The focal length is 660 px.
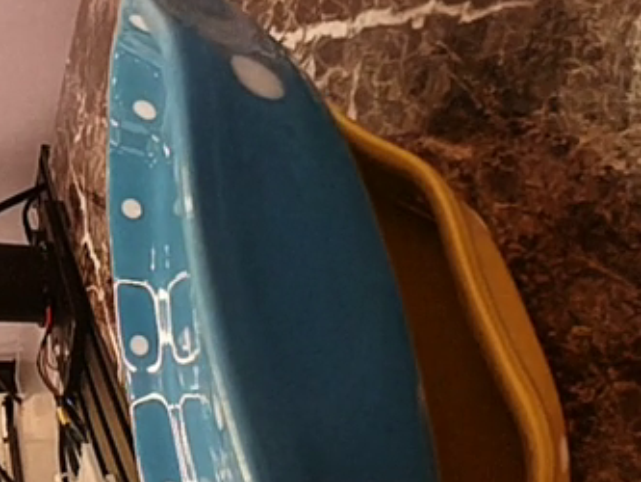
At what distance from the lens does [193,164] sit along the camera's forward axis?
0.065 m

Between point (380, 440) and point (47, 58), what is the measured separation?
65.6cm

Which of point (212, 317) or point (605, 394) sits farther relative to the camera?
point (605, 394)

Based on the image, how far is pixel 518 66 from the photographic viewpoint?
12.9 cm

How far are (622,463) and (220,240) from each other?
0.278ft

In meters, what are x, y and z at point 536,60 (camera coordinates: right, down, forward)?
(0.044, -0.037, 0.126)

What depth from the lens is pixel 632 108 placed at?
0.106 metres

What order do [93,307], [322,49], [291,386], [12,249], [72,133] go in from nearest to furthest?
1. [291,386]
2. [322,49]
3. [93,307]
4. [12,249]
5. [72,133]

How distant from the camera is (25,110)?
0.634 metres

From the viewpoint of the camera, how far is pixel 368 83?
0.174 m

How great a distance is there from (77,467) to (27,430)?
275 mm

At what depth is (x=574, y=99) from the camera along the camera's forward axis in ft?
0.385

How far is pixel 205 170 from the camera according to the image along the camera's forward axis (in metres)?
0.065

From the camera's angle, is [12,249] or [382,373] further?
[12,249]

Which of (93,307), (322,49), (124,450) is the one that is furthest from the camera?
(93,307)

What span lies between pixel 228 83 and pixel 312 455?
1.55 inches

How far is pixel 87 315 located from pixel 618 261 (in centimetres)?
38.9

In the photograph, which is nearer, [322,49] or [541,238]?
[541,238]

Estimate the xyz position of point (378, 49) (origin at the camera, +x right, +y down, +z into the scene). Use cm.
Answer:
(1.5, -5.1, 17.1)

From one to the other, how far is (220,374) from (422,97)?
4.40 inches

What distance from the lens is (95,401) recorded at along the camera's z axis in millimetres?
403

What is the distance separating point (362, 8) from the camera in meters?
0.178

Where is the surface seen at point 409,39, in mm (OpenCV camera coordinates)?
(22, -51, 160)
